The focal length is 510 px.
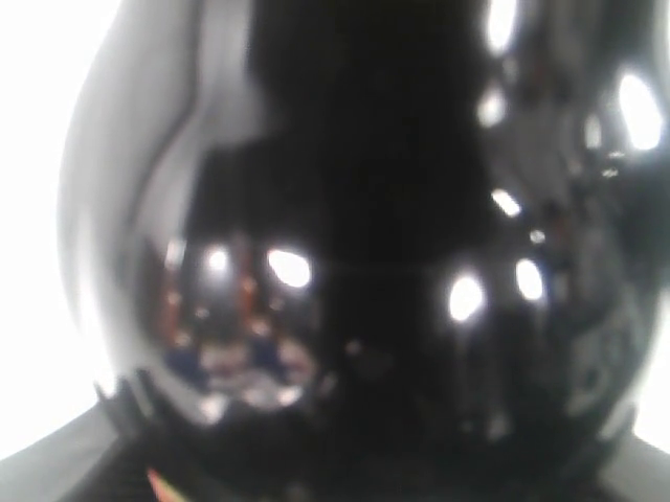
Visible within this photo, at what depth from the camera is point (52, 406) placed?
0.685 ft

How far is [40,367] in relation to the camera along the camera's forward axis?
0.222 m

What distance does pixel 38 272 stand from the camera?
263 mm

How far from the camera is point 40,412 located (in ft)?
0.678

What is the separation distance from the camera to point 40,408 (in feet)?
0.682

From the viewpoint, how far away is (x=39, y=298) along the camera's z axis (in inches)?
9.87

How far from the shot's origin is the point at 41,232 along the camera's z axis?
286 mm

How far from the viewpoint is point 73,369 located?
0.726 ft
